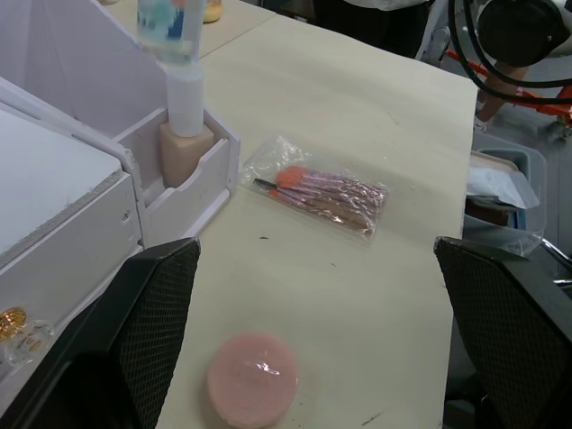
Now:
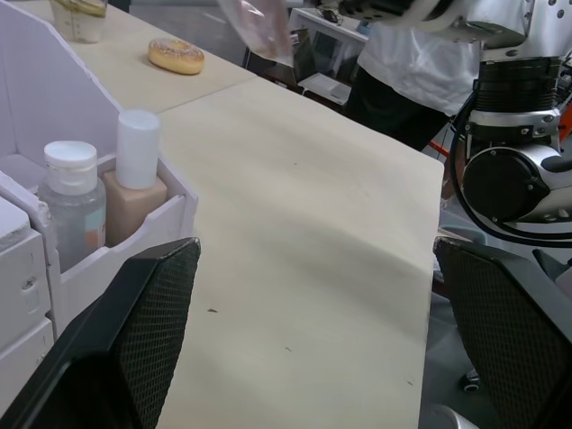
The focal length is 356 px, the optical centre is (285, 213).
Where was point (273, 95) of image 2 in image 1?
[295, 33]
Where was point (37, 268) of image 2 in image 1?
[130, 203]
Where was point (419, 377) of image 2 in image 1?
hidden
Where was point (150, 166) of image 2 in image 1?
[198, 116]
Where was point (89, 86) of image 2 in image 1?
[132, 48]
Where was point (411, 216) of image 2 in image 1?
[442, 140]
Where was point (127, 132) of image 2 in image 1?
[174, 84]
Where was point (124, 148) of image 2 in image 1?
[174, 100]
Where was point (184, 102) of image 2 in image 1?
[209, 51]
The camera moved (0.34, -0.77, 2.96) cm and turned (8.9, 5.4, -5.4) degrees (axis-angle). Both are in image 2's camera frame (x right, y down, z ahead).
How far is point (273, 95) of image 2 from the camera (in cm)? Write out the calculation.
Same point in image 1: (295, 33)
Lens distortion: small
Corrected for the turn = (295, 33) rotated by (-8.9, -5.4, 5.4) degrees = (275, 98)
Parallax in y = 98 − 95 = 3 px, too small to triangulate
Depth by eye ≈ 64.4 cm
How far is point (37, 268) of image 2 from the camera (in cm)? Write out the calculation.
Same point in image 1: (130, 203)
Lens distortion: small
Corrected for the turn = (130, 203) rotated by (-8.9, -5.4, 5.4) degrees = (86, 242)
Parallax in x = 86 − 37 = 49 px
Pixels from centre = 86 − 285 = -199 px
Depth = (focal length × move right − pixels from centre × move ahead) / parallax = (356 × 0.34 − (-199) × 2.96) / 49 = (121.04 − (-589.04)) / 49 = 710.08 / 49 = 14.5 cm
